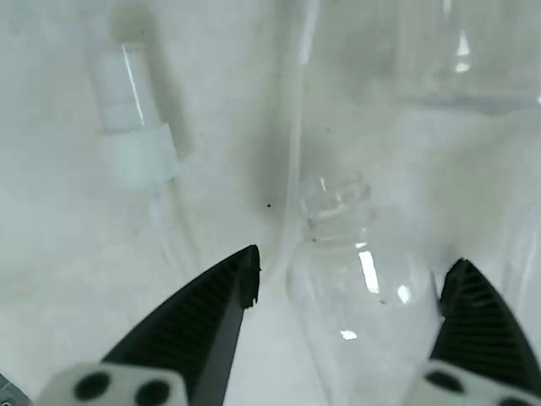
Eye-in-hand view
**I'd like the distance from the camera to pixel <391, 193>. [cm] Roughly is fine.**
about 12 cm

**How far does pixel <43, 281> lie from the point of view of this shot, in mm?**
about 176 mm

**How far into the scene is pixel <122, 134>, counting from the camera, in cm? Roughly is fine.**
about 13 cm

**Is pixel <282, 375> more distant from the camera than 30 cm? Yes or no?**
no

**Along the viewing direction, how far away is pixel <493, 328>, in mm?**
about 89 mm

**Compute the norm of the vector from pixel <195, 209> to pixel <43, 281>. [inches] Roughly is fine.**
about 4 in

